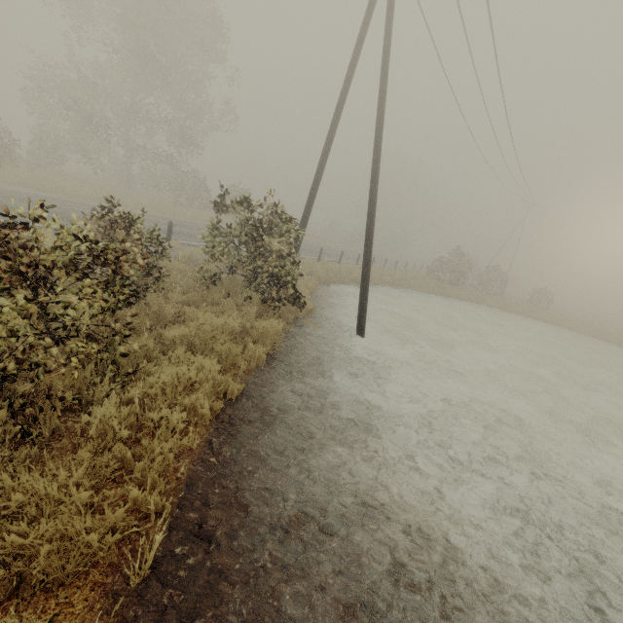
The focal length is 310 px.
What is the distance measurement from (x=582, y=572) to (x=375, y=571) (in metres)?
2.95

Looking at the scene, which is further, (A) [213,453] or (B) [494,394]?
(B) [494,394]

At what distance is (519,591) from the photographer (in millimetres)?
3396

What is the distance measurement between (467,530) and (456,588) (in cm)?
90

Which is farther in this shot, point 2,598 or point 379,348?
point 379,348

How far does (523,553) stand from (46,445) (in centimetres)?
572

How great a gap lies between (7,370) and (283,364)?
436cm

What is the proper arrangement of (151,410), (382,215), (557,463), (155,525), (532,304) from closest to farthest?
(155,525) → (151,410) → (557,463) → (532,304) → (382,215)

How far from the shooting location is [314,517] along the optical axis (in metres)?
3.46

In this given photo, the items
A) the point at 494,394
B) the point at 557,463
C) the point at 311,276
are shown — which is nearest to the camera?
the point at 557,463

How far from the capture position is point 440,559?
11.4 ft

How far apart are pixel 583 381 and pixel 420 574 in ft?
46.4

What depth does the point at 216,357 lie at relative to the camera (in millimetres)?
5277

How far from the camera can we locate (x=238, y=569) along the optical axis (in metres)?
2.74

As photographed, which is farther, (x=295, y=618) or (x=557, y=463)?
(x=557, y=463)

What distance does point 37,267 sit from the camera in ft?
9.77

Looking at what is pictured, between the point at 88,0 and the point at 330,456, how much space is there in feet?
113

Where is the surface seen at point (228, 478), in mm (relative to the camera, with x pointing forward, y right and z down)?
(3580, -957, 1919)

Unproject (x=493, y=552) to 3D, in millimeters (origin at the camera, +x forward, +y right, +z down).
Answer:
(3770, 2197, 2915)

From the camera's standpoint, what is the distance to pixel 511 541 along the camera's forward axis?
4012 millimetres

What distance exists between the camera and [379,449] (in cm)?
493

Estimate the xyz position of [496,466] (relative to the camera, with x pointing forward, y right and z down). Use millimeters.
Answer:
(5484, 3265, 2734)

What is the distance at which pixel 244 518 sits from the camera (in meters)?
3.20
